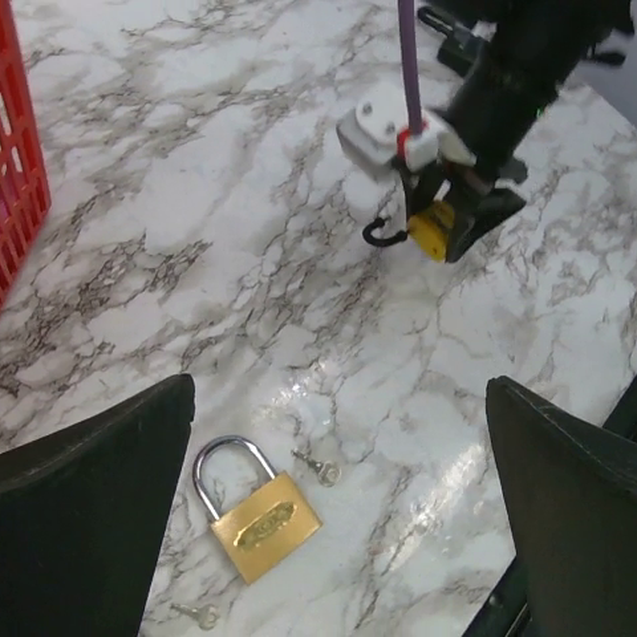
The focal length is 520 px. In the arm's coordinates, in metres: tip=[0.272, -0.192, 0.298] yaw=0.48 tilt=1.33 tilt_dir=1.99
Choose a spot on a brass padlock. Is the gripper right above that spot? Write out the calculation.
Brass padlock: pixel (275, 518)
Going straight down, the gripper lands at: (264, 502)
Error right in the picture ≈ 0.009 m
Error up in the picture ≈ -0.010 m
Picture right, in the arm's axes = (cos(yaw), sin(yaw)) = (cos(0.48), sin(0.48)) = (0.887, 0.462)
Picture up, in the arm's axes = (-sin(yaw), cos(yaw)) = (-0.462, 0.887)
Move = error right × picture right + error up × picture up = 0.009 × (0.887, 0.462) + (-0.010) × (-0.462, 0.887) = (0.013, -0.005) m
New position = tip + move = (0.272, -0.192) + (0.013, -0.005) = (0.285, -0.197) m
Distance to move = √(0.013² + (-0.005)²) = 0.014 m
Lined up (within 0.02 m)? 0.014 < 0.02, so yes
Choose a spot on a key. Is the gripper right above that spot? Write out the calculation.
Key: pixel (328, 474)
Going straight down, the gripper lands at: (264, 502)
Error right in the picture ≈ 0.050 m
Error up in the picture ≈ 0.025 m
Picture right, in the arm's axes = (cos(yaw), sin(yaw)) = (cos(0.48), sin(0.48)) = (0.887, 0.462)
Picture up, in the arm's axes = (-sin(yaw), cos(yaw)) = (-0.462, 0.887)
Move = error right × picture right + error up × picture up = 0.050 × (0.887, 0.462) + 0.025 × (-0.462, 0.887) = (0.033, 0.045) m
New position = tip + move = (0.272, -0.192) + (0.033, 0.045) = (0.305, -0.147) m
Distance to move = √(0.033² + 0.045²) = 0.056 m
Lined up (within 0.02 m)? 0.056 ≥ 0.02, so no
